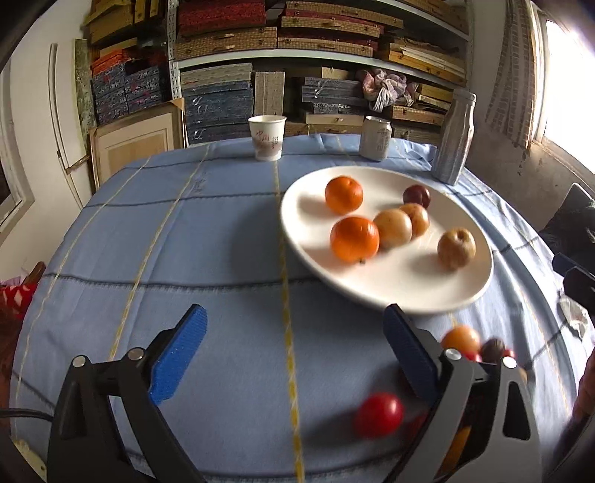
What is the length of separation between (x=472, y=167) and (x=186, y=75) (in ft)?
6.372

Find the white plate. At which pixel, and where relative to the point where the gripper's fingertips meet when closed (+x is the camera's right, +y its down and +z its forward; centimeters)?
(438, 293), offset (13.9, 1.2, 5.4)

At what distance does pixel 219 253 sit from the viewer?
23.2 cm

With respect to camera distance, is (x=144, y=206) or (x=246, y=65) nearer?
(x=144, y=206)

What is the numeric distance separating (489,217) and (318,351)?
0.398 m

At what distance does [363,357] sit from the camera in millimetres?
152

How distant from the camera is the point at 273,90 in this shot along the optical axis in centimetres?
103.6

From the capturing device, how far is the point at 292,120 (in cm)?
119.3

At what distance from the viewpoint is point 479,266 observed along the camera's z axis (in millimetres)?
187

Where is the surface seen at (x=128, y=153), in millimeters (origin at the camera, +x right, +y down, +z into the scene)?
(-908, -502, 937)

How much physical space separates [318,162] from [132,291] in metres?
0.375

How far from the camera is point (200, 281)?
0.667 ft

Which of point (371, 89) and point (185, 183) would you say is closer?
point (185, 183)

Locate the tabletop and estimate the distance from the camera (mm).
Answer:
(186, 238), 249 mm

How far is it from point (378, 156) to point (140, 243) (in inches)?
17.87

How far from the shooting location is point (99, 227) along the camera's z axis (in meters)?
0.254

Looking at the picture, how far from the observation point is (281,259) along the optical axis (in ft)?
0.744

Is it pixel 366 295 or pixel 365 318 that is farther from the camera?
pixel 365 318

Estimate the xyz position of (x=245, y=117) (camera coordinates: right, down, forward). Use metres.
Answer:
(-0.266, -0.705, 1.104)
